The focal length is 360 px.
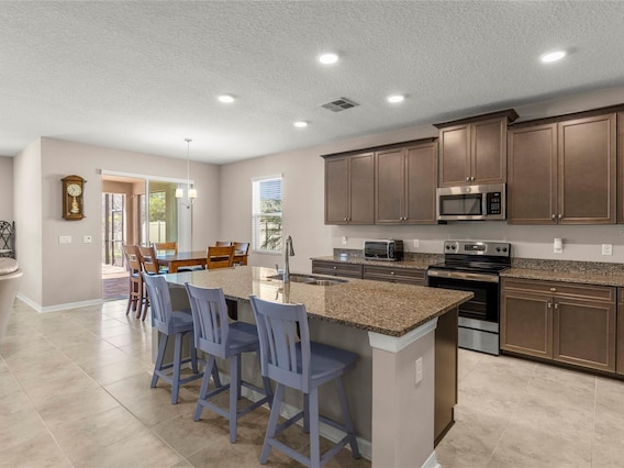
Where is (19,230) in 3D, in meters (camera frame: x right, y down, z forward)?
(-5.30, -0.07, 6.41)

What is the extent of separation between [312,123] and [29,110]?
328 centimetres

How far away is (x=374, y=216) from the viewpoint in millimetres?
4865

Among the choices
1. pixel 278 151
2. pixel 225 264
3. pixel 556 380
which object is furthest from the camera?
pixel 278 151

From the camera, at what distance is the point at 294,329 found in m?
1.81

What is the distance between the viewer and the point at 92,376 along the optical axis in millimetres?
3156

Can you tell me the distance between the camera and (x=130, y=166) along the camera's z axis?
6.29 meters

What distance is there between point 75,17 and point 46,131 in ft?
11.3

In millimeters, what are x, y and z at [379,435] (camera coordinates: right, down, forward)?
(313, 936, 1671)

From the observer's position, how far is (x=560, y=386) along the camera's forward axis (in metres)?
3.03

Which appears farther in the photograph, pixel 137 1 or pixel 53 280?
pixel 53 280

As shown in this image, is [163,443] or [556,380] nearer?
[163,443]

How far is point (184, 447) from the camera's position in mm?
2158

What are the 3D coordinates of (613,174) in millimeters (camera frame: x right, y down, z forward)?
(2704, -538, 3259)

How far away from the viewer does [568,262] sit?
372cm

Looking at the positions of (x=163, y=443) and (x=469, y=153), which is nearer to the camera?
(x=163, y=443)

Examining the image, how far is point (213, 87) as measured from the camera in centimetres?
341

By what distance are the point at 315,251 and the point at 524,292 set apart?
10.3ft

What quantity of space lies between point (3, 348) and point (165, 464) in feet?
10.2

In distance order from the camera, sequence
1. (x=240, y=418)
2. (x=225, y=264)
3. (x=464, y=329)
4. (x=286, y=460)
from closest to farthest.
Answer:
(x=286, y=460), (x=240, y=418), (x=464, y=329), (x=225, y=264)

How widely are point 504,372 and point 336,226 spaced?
10.0ft

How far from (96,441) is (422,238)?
397 centimetres

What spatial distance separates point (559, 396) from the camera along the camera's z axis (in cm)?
285
